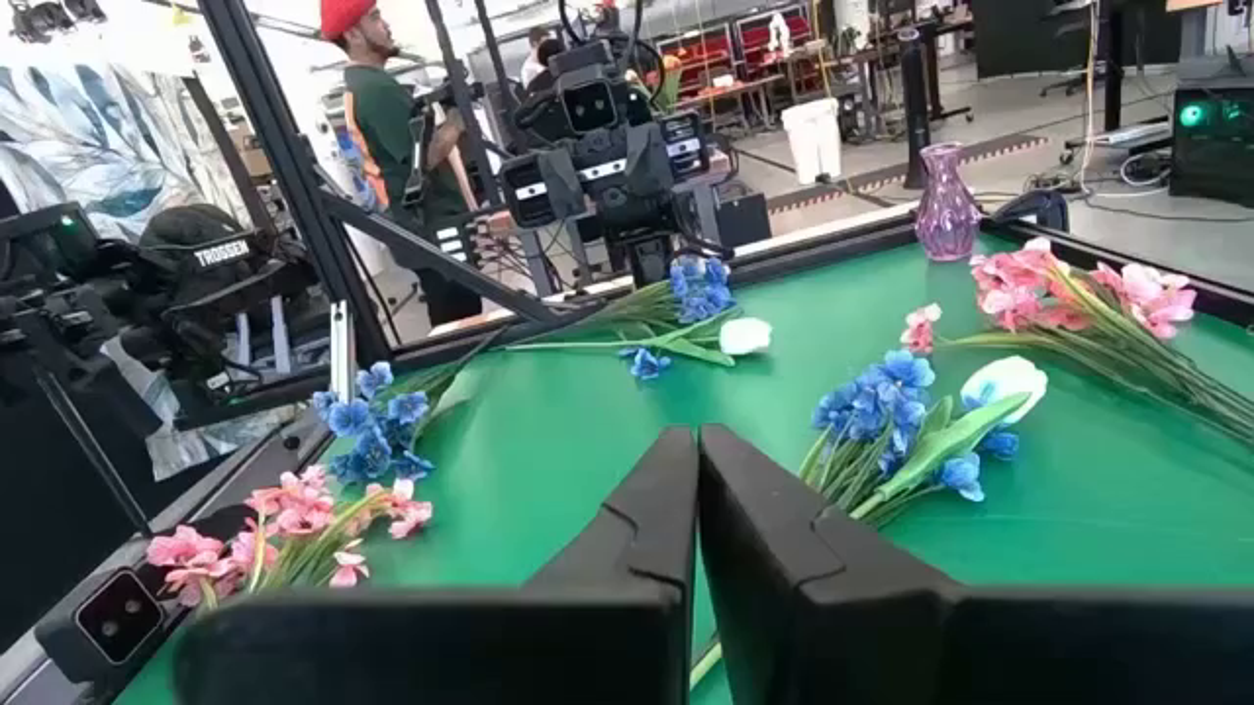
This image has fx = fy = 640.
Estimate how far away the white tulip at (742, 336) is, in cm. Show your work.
Actual span ≈ 4.3 cm
Edges: (720, 336), (769, 336)
Span in pixels = 769 - 720 = 49 px
Distance from the camera = focal length · actual span / span in pixels = 640 · 4.3 / 49 = 56.2 cm
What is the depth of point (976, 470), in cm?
33.1
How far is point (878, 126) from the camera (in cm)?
484.7
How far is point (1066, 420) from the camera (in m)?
0.36
